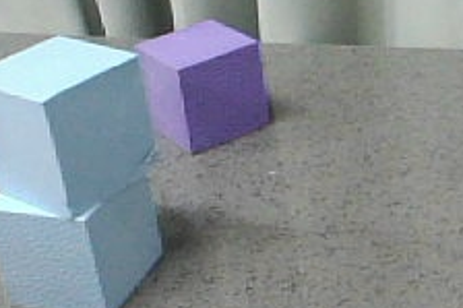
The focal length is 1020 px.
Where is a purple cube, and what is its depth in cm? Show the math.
Pixel: (207, 96)
Opposite edges: (191, 26), (221, 143)
Apparent span = sqrt((221 - 191)^2 + (143 - 26)^2) = 121 px
Real span ≈ 7.9 cm
Distance from the camera = focal length * real span / apparent span = 1020 * 7.9 / 121 = 66.6 cm
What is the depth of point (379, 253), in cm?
52.9
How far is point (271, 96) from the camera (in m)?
0.71
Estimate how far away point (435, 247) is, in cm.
52.9
